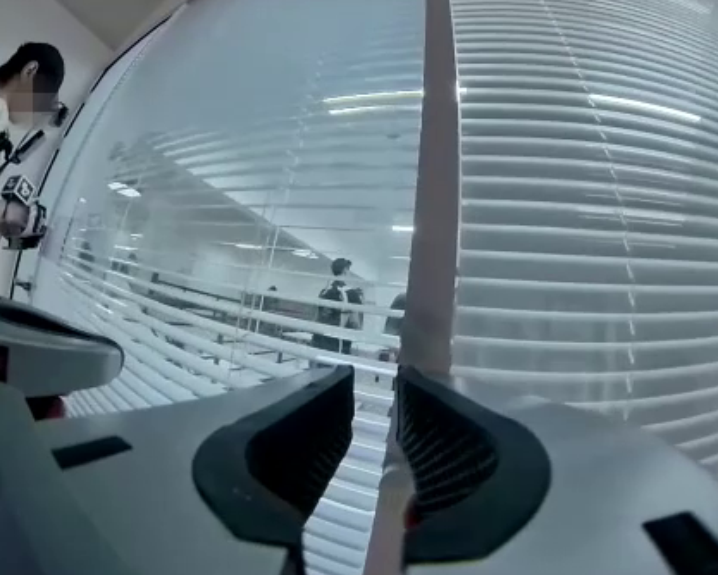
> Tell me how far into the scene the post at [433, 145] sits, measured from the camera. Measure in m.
About 0.191 m.
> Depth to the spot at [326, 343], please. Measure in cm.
About 20.9 cm.
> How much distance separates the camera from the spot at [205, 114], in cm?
About 31.7 cm.
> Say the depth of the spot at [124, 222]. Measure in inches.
About 13.4 in.
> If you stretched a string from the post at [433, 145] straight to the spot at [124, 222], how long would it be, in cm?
About 47.8 cm.
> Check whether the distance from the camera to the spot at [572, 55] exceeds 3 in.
Yep.
